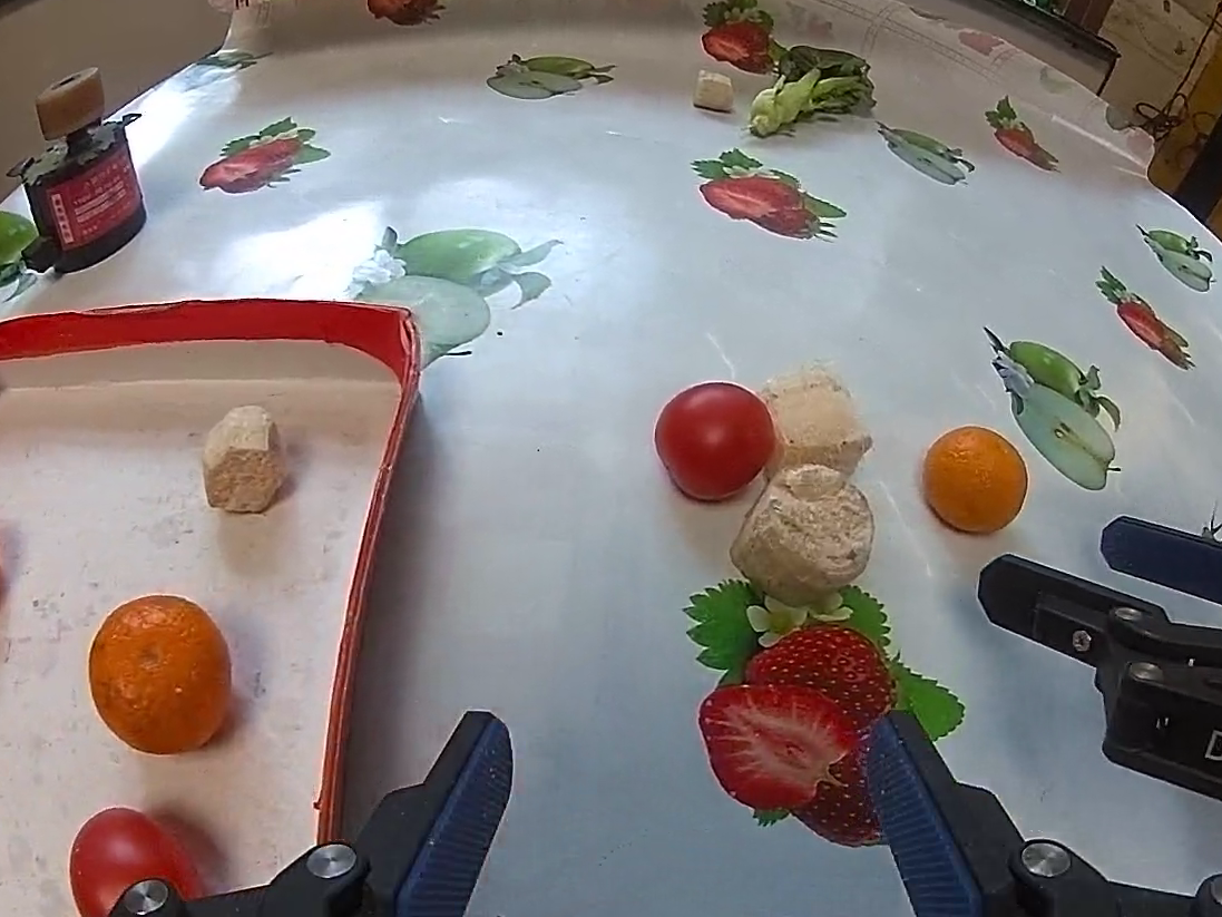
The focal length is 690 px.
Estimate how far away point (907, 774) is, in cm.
9.8
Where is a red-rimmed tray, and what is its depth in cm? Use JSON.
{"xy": [99, 485], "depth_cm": 15.6}
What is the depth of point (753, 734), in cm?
16.5
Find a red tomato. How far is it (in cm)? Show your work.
Pixel: (712, 435)
Endpoints: (665, 466), (768, 410)
Size in pixels = sqrt((768 - 665)^2 + (466 - 410)^2) = 117 px
Actual size ≈ 3.3 cm
Depth = focal length * actual size / size in pixels = 690 * 3.3 / 117 = 19.5 cm
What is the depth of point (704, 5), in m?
0.42
